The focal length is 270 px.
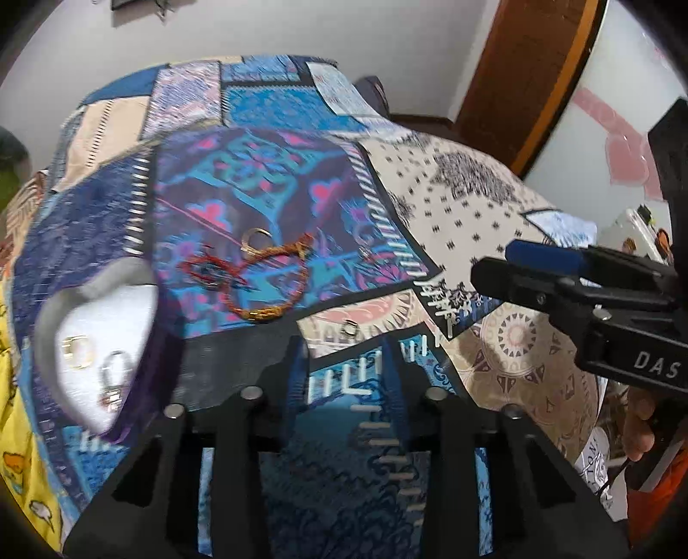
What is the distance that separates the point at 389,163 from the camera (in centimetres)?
24.4

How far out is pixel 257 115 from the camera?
1.336 feet

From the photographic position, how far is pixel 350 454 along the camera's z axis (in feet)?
0.342

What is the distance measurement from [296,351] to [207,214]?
132mm

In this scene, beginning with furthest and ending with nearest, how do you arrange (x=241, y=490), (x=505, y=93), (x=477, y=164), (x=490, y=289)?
(x=505, y=93)
(x=477, y=164)
(x=490, y=289)
(x=241, y=490)

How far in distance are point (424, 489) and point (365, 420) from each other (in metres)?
0.049

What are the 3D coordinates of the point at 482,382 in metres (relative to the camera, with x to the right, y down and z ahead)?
(0.087, 0.066, 0.142)

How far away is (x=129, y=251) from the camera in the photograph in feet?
0.473

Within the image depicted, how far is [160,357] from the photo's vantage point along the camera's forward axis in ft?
0.316

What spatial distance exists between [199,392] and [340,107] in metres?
0.585

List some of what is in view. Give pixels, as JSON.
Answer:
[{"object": "gold hoop", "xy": [256, 237]}, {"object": "gold ring", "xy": [76, 352]}, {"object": "silver charm", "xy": [112, 389]}, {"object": "braided bracelet", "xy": [267, 311]}]

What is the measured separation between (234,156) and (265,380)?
19.3 centimetres

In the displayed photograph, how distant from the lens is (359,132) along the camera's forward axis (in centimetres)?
39.7

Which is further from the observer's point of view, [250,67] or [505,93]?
[505,93]

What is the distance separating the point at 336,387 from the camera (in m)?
0.128

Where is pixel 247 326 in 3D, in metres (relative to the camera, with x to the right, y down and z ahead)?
(-0.056, 0.028, 0.142)

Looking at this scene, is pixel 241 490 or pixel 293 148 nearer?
pixel 241 490

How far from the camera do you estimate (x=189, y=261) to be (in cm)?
15.6
